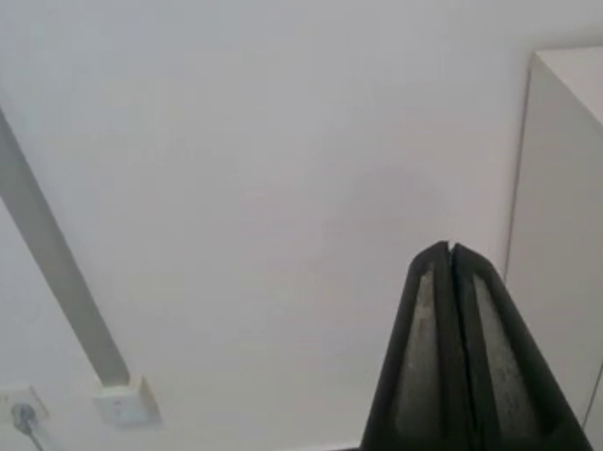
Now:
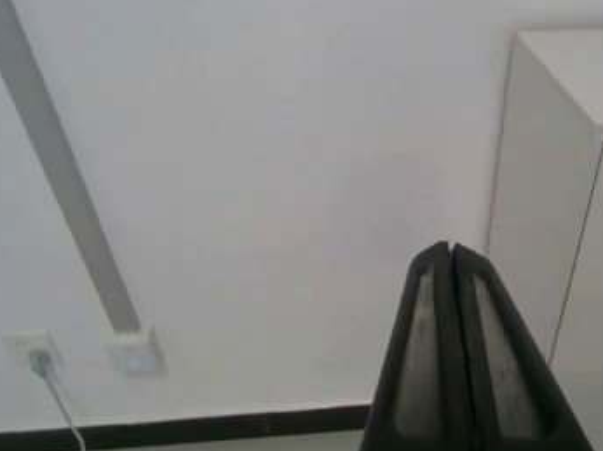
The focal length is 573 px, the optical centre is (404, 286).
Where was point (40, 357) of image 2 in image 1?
[24, 413]
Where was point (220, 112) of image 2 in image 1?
[206, 149]
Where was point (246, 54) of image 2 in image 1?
[233, 86]
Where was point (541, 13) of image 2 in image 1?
[563, 28]
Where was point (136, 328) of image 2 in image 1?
[126, 380]
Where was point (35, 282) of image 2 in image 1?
[13, 336]
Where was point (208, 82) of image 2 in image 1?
[191, 118]
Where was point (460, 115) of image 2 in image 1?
[474, 143]
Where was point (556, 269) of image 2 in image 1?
[593, 325]
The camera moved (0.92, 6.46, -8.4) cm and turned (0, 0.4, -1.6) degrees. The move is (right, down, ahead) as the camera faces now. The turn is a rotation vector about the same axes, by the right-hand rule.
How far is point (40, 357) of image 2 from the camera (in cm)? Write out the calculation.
Match in image 1: (24, 413)
Lens distortion: small
With the camera's turn undone = (24, 413) rotated by (0, -0.4, 1.6) degrees = (15, 403)
Parallax in y = 403 - 357 = 46 px
Pixels from centre = 403 - 286 = 117 px
Depth = (focal length × move down - pixels from centre × move ahead) / parallax = (573 × 6.46 - 117 × (-8.4)) / 46 = (3701.58 - (-982.8)) / 46 = 4684.38 / 46 = 101.8 cm
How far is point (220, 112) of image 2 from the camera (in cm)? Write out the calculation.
Match in image 1: (206, 149)
Lens distortion: small
With the camera's turn undone = (206, 149) rotated by (0, -0.4, 1.6) degrees = (205, 143)
Parallax in y = 143 - 112 = 31 px
Pixels from centre = 143 - 286 = -143 px
Depth = (focal length × move down - pixels from centre × move ahead) / parallax = (573 × 6.46 - (-143) × (-8.4)) / 31 = (3701.58 - 1201.2) / 31 = 2500.38 / 31 = 80.7 cm
